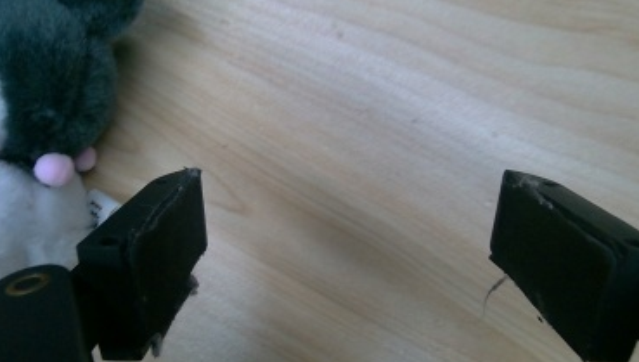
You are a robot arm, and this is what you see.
Give an estimate of the distance between point column 9, row 250 and the plush toy @ column 21, row 80. (Unit: centimetres)

4.8 centimeters.

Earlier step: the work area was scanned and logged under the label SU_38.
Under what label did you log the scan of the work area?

The scan of the work area was logged under the label SU_38.

I'd like to know which is nearer the camera: point column 307, row 298 or point column 9, row 250.

Point column 9, row 250.

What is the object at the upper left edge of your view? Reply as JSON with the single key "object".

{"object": "plush toy"}

What's the range from the camera to the plush toy @ column 21, row 80 (centimetres)?

10.2 centimeters.

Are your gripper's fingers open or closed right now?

My gripper's fingers are open, with a wide gap between them.

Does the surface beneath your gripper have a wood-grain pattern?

Yes, the surface beneath my gripper has a wood-grain pattern.

So is point column 153, row 194 further from the camera than 6.3 centimeters, would you say?

Yes.

